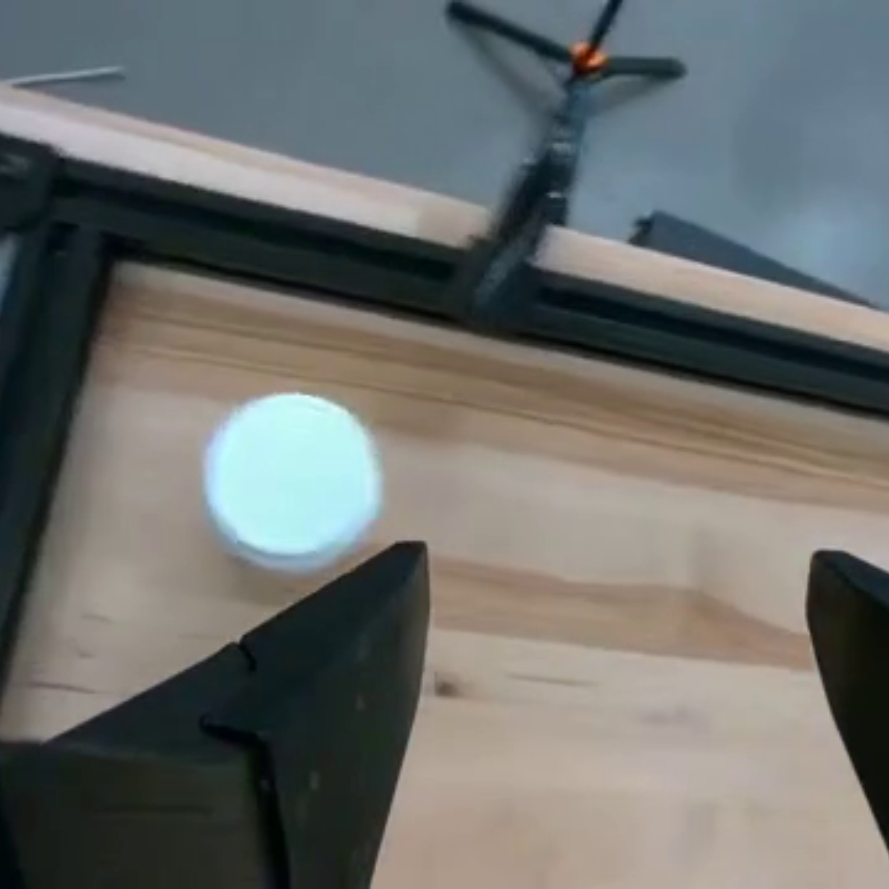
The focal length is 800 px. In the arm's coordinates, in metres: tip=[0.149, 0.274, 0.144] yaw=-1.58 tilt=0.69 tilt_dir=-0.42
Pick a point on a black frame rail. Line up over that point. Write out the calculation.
Black frame rail: pixel (579, 307)
Where the gripper would land: (442, 641)
Gap right in the image ≈ 0.038 m
Gap up in the image ≈ 0.106 m
Image right, in the arm's axes = (cos(yaw), sin(yaw)) = (cos(-1.58), sin(-1.58)) = (-0.009, -1.000)
Image up, in the arm's axes = (-sin(yaw), cos(yaw)) = (1.000, -0.009)
Move = gap right · image right + gap up · image up = 0.038 · (-0.009, -1.000) + 0.106 · (1.000, -0.009) = (0.106, -0.039) m
Target = tip + move = (0.149, 0.274) + (0.106, -0.039) = (0.255, 0.235) m
Length of the move = √(0.106² + (-0.039)²) = 0.113 m
Lined up already (within 0.02 m)? 0.113 ≥ 0.02, so no
